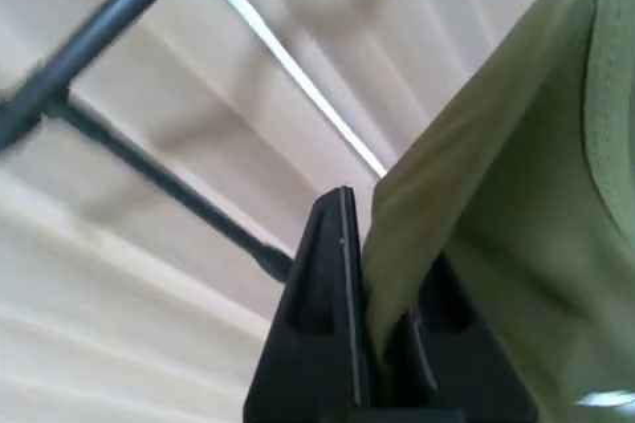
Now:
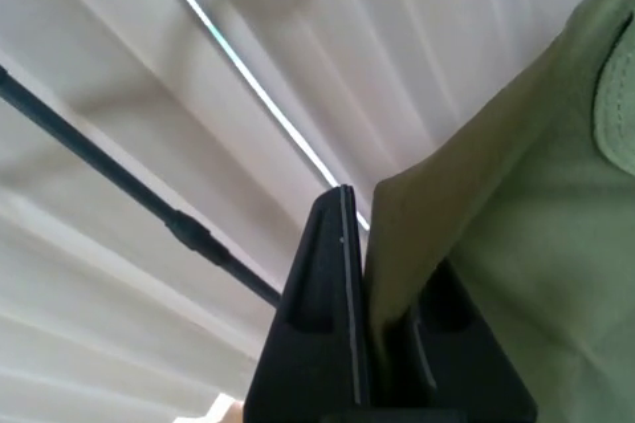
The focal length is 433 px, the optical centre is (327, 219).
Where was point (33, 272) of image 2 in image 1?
[118, 301]
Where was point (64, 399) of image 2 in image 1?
[146, 418]
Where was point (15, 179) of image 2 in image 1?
[101, 215]
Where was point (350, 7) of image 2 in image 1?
[420, 16]
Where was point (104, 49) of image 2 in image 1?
[180, 84]
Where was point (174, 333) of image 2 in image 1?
[247, 352]
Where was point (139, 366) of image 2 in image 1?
[215, 385]
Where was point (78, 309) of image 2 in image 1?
[159, 334]
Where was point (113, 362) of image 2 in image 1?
[191, 382]
